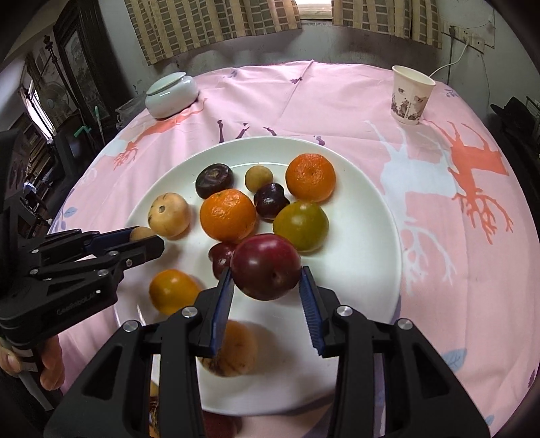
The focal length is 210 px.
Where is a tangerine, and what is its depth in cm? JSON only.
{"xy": [310, 175], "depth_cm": 16.9}
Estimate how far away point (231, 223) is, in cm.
15.8
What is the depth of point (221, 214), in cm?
16.0
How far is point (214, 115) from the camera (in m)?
0.337
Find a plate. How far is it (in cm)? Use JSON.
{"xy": [358, 260], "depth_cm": 15.0}
